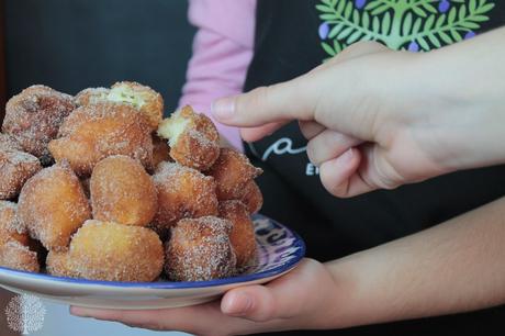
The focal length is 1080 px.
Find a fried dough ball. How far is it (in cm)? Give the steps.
Pixel: (110, 254)
Endpoints: (47, 256), (163, 252)
Apparent size = sqrt((163 - 47)^2 + (256 - 252)^2) = 116 px
True size ≈ 7.0 cm
Depth = focal length * true size / apparent size = 1080 * 7.0 / 116 = 65.2 cm
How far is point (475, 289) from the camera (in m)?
0.88
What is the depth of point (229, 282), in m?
0.66
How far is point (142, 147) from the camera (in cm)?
71.2
